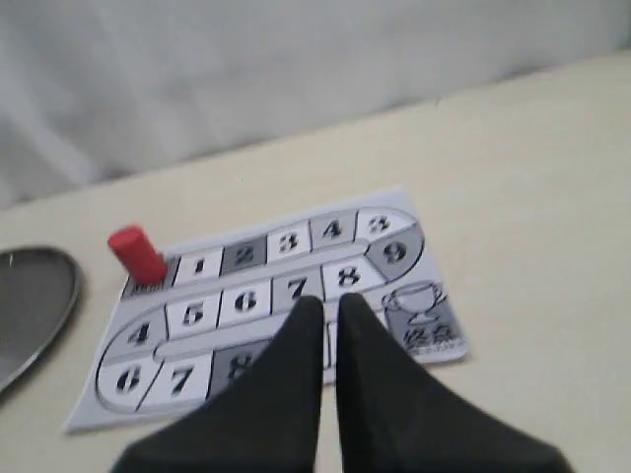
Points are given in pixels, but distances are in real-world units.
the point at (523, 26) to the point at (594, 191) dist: 0.289 m
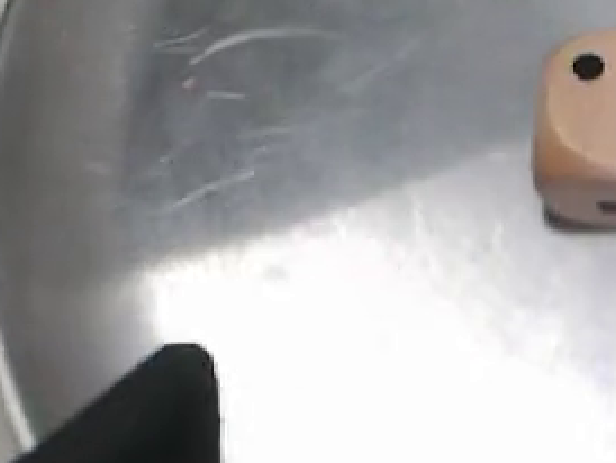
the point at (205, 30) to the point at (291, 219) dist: 0.049 m
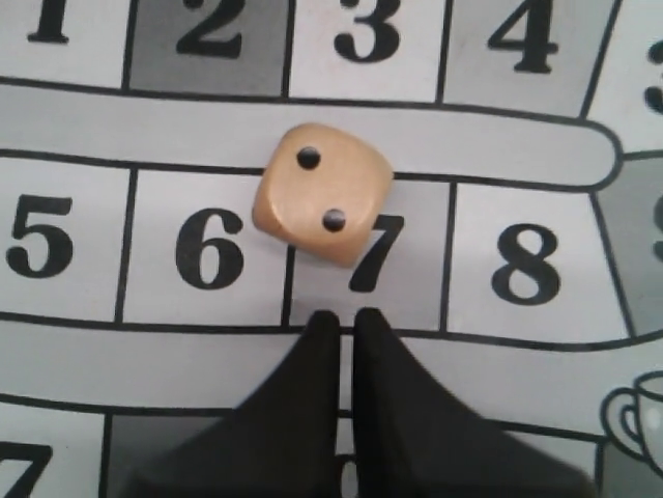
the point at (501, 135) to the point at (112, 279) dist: 0.119 m
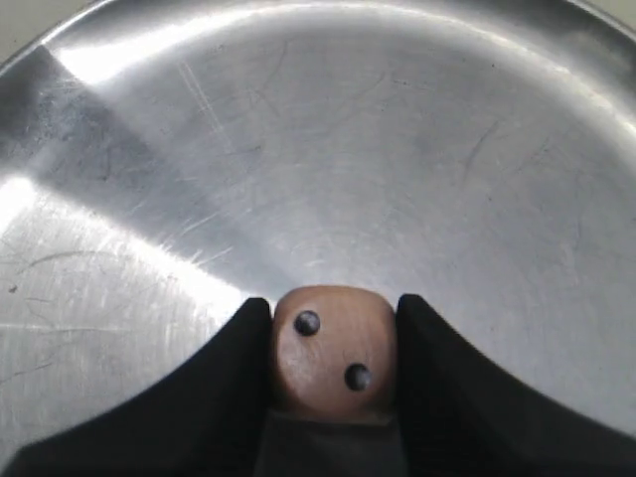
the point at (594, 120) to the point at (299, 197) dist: 0.098 m
